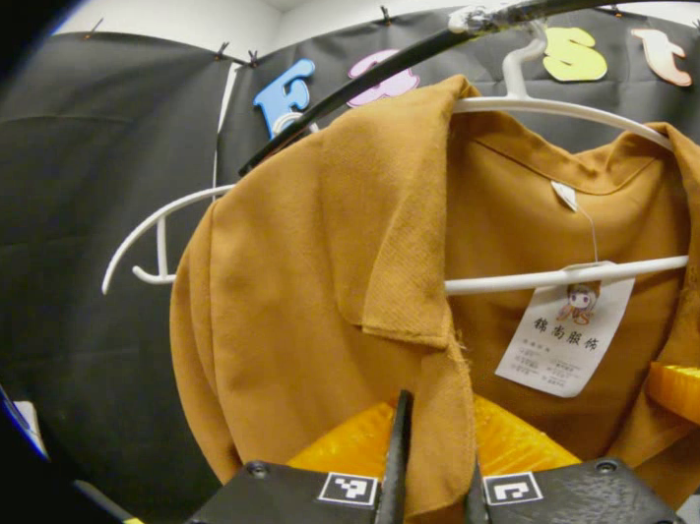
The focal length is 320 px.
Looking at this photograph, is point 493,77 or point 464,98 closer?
point 464,98

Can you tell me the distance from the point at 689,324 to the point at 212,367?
233mm

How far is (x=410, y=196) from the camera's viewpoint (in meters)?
0.096

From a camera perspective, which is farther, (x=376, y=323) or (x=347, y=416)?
(x=347, y=416)

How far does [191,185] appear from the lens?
882 millimetres

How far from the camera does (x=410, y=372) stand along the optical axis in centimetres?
11.3

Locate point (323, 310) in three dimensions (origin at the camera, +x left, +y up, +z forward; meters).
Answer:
(0.012, -0.022, 0.129)

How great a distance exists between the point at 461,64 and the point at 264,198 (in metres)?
0.811

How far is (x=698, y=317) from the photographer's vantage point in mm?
78

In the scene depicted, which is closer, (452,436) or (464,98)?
(452,436)

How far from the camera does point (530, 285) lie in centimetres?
12.2

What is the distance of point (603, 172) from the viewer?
12.5cm

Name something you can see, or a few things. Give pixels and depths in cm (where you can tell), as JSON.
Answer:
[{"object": "white hanger", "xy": [565, 108]}, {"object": "paper tag", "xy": [563, 339], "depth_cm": 12.2}, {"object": "brown collared shirt", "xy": [299, 291], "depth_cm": 13.2}]

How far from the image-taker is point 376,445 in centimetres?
8.5

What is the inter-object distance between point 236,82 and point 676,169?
132.1cm

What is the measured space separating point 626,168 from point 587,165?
0.023 metres

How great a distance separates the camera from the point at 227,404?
12.5cm

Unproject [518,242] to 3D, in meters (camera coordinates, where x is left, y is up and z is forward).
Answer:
(-0.075, 0.010, 0.129)
